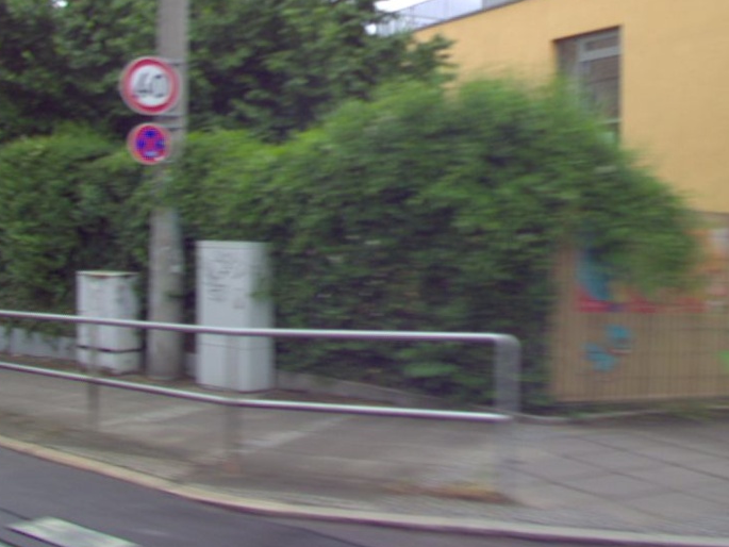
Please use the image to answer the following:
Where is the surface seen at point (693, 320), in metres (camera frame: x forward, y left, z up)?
(9.04, -2.81, -0.39)

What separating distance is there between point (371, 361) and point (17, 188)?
6410mm

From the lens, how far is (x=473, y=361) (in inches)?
355

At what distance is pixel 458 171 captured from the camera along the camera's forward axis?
855 cm

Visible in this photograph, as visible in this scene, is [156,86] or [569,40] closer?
[156,86]

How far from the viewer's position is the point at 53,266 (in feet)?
44.1

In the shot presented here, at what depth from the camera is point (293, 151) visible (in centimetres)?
1033

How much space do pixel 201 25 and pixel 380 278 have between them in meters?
5.32

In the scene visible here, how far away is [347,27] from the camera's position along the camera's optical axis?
13.0 m

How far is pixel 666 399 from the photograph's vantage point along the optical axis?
9.18 meters

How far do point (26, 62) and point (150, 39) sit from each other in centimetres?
179

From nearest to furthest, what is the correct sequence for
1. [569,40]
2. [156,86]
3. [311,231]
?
[311,231]
[156,86]
[569,40]

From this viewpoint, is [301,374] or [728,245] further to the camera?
[301,374]

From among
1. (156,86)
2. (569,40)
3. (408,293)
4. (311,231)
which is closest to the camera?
(408,293)

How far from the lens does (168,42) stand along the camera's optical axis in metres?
12.9

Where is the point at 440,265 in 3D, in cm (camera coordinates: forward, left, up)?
(895, -64, 7)

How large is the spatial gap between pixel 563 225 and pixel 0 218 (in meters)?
8.87

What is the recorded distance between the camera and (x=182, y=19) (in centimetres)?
1479

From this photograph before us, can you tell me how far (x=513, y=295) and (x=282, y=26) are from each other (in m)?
5.07

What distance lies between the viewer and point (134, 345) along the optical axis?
39.1 ft

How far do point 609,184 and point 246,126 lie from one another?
5723 millimetres

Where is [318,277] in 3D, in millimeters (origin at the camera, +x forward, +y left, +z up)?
(10089, 434, -34)

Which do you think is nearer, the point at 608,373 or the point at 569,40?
the point at 608,373
